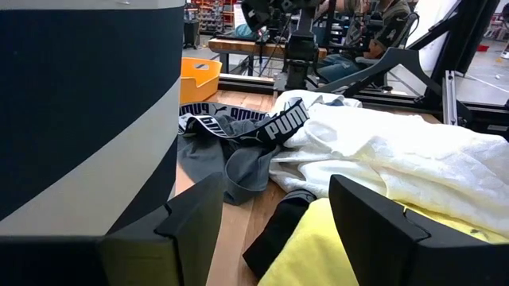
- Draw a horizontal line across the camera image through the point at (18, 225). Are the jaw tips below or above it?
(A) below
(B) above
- B
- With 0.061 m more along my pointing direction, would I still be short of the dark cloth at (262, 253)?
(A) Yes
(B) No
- A
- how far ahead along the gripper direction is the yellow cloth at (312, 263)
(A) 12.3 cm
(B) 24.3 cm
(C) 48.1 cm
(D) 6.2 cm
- D
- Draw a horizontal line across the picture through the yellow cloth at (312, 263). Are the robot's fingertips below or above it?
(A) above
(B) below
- A
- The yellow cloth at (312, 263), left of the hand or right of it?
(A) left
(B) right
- B
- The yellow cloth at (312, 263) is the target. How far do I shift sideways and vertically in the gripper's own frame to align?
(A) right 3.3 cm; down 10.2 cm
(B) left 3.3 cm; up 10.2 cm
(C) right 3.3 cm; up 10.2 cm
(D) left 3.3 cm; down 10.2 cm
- A
